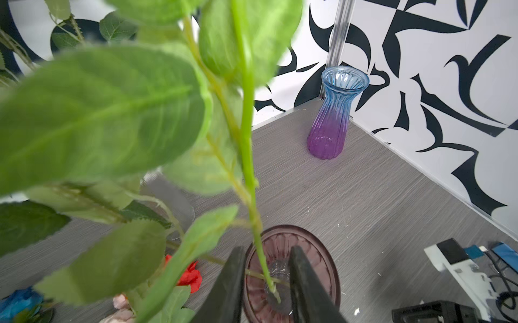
Operator check: the blue-to-purple vase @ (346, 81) left or right of TCP? right
Suppose you drive the end effector forward by 0.6 meters. Would you still come up short of the blue-to-purple vase? no
How much should the hand move up or down, in its own frame, to line up with the blue-to-purple vase? [m] 0.043 meters up
